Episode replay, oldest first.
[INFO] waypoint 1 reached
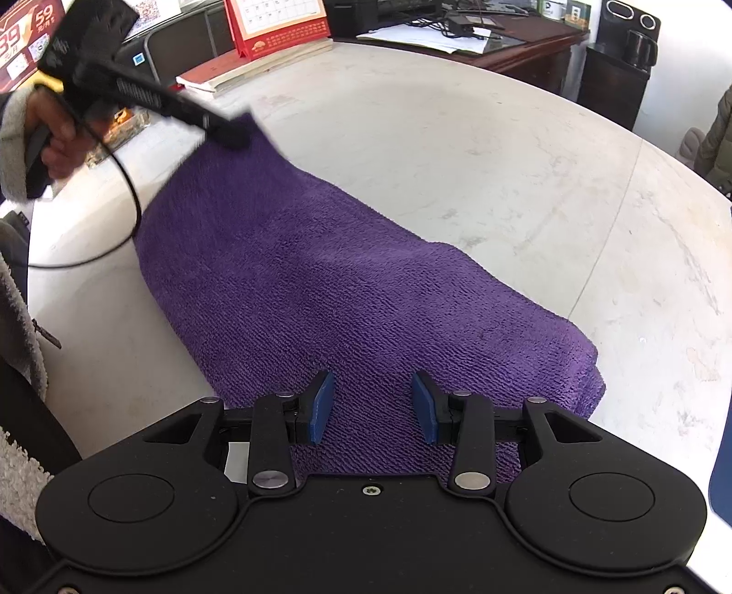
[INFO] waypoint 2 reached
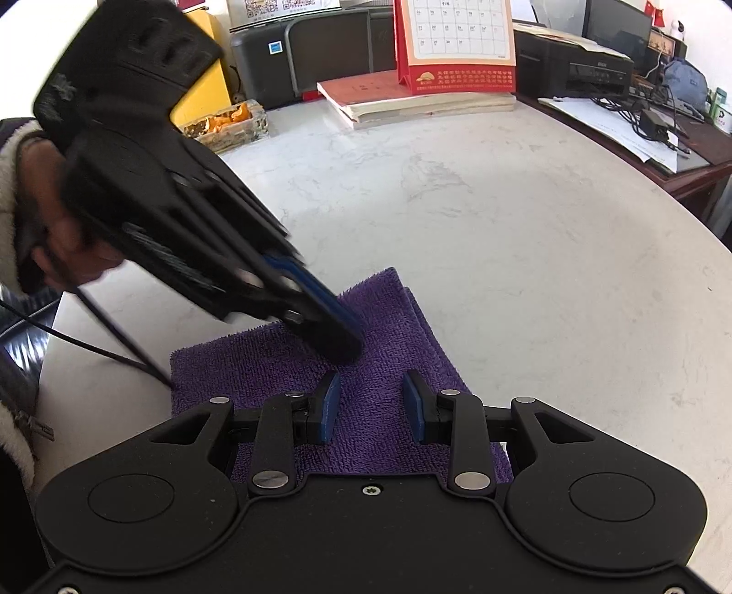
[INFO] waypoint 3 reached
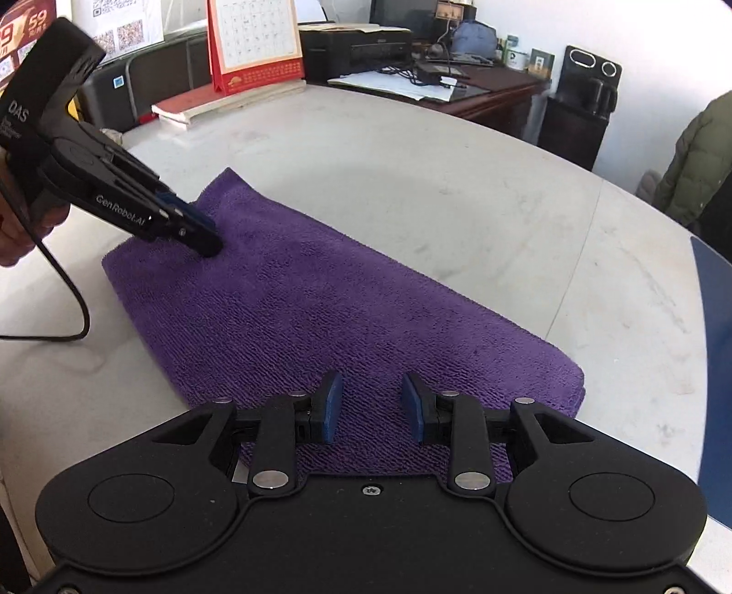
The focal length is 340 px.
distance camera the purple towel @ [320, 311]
7.8 inches
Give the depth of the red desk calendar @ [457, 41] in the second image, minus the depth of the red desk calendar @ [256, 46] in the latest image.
-4.2 inches
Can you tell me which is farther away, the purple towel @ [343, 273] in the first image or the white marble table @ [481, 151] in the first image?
the white marble table
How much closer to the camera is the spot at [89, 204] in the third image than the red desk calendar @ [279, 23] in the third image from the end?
12.5 inches
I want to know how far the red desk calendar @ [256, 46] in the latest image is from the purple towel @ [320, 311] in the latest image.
23.1 inches
